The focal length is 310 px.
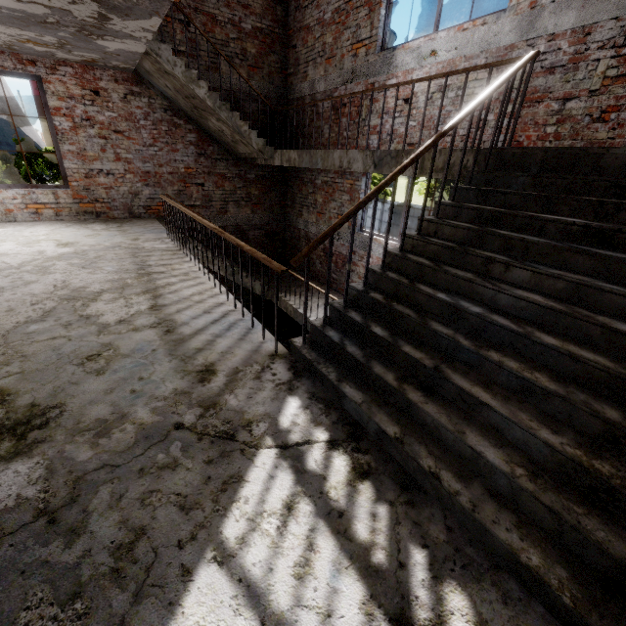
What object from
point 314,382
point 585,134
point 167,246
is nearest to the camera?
point 314,382

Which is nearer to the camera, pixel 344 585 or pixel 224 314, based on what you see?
pixel 344 585

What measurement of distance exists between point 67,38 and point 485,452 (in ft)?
26.4

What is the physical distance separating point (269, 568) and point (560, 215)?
118 inches

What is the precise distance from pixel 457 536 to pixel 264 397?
1385mm

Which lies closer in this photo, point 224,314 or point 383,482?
point 383,482

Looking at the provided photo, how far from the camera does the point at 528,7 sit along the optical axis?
13.4 ft

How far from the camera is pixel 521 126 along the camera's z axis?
4398 mm

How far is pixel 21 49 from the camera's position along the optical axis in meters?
5.90

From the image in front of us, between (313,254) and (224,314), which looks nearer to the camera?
(224,314)

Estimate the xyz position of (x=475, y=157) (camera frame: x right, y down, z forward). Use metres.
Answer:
(1.55, -1.47, 2.97)

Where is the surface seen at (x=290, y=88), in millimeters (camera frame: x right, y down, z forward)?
(-656, -6404, 8930)

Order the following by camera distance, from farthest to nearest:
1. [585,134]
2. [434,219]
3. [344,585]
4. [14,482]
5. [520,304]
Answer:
[585,134] > [434,219] > [520,304] > [14,482] > [344,585]

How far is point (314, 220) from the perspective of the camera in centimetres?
916

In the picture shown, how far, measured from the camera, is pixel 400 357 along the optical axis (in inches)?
87.7

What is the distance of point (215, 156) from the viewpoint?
873cm

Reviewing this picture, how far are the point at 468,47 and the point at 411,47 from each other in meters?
1.20

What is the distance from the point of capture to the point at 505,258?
2.29 m

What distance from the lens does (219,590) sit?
4.11ft

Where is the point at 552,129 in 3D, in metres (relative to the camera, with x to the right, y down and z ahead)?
(3.15, -2.41, 4.12)

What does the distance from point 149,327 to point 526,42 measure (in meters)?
5.94

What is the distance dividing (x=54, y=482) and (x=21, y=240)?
620cm

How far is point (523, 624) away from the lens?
1.21 metres
